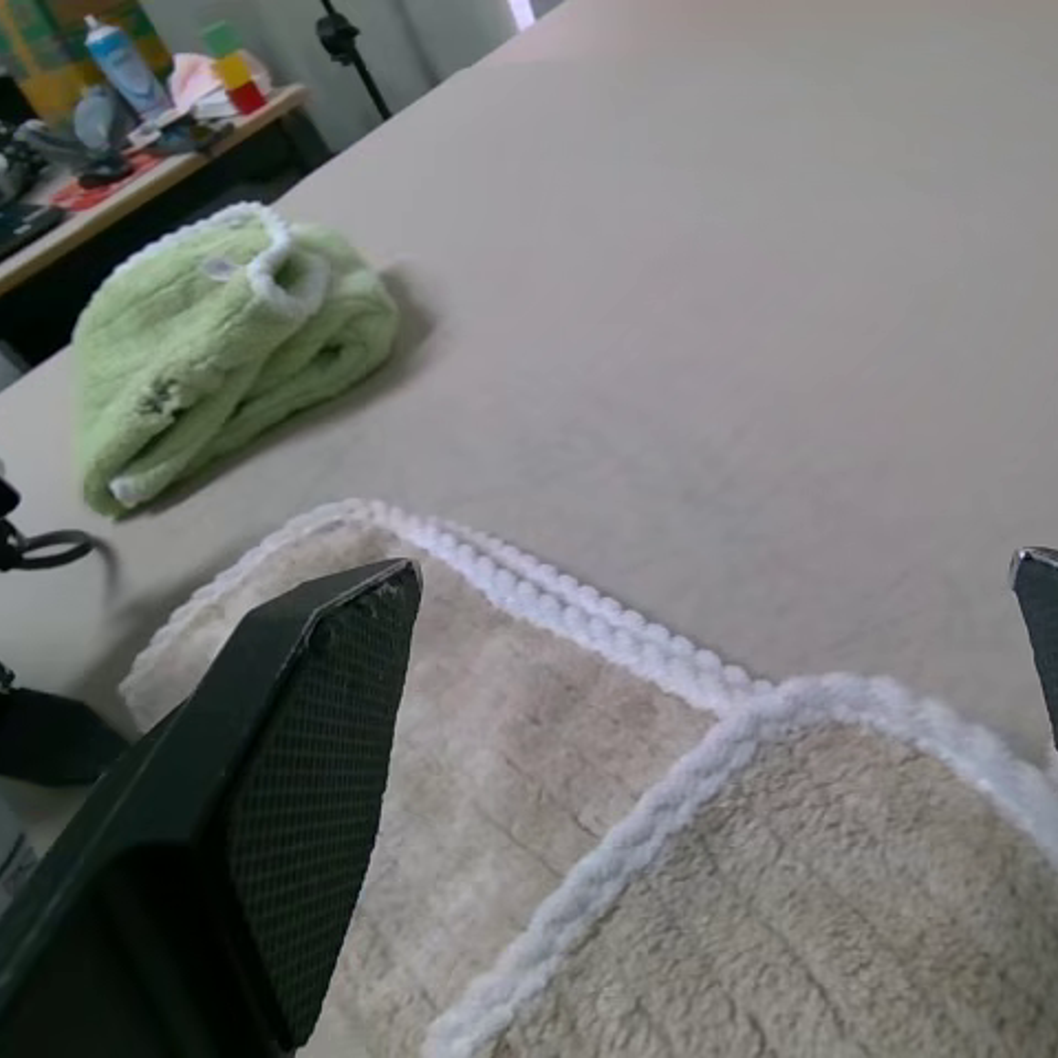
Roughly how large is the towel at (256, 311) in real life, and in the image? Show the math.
Actual size ≈ 15.1 cm
Edge pixels: (79, 413), (359, 253)
Size in pixels = √((359 − 79)² + (413 − 253)²) = 322 px
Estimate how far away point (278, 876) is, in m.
0.06
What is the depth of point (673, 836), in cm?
18.3
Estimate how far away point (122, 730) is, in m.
0.29
